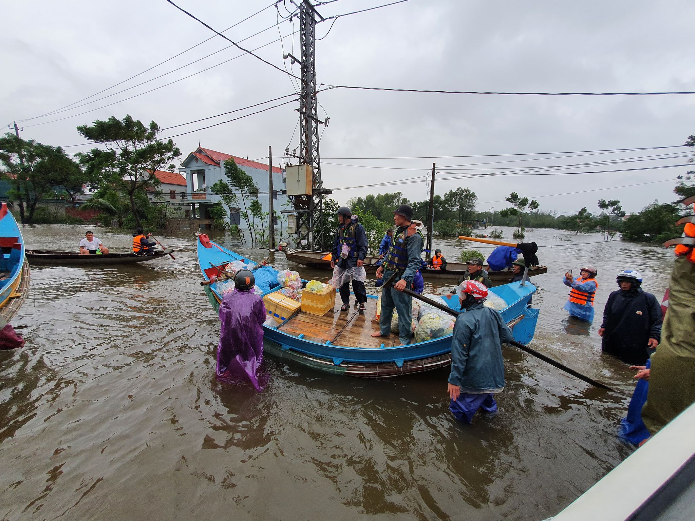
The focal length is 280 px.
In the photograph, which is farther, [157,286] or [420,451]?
[157,286]

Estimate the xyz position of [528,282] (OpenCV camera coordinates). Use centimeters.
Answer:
(326, 39, 509)

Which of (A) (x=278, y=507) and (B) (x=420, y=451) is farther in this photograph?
(B) (x=420, y=451)

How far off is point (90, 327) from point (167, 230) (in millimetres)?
25601

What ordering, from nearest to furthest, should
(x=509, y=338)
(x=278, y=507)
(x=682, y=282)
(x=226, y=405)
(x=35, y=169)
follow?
(x=682, y=282), (x=278, y=507), (x=509, y=338), (x=226, y=405), (x=35, y=169)

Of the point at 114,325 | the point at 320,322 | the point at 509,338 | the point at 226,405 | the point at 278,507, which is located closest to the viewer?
the point at 278,507

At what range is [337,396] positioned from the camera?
4.08m

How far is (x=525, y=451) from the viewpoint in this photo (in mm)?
3176

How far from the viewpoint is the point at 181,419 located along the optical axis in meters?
3.58

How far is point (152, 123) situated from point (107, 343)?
25.4 meters

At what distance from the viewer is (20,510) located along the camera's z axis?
2.48 meters

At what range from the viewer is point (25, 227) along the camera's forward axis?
26.7 meters

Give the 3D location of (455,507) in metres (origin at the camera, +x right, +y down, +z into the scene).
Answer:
(1.00, 2.28, 2.60)

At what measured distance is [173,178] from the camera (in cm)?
4069

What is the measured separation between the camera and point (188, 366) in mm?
4742

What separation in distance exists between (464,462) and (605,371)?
363 centimetres

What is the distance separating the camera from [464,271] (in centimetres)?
1202

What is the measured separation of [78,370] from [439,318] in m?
5.76

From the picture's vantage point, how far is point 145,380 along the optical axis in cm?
434

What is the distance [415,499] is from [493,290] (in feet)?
11.9

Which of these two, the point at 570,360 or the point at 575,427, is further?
the point at 570,360

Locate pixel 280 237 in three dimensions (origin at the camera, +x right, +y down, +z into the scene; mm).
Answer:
(-5033, -1755, 21266)

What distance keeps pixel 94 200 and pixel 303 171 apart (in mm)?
27237
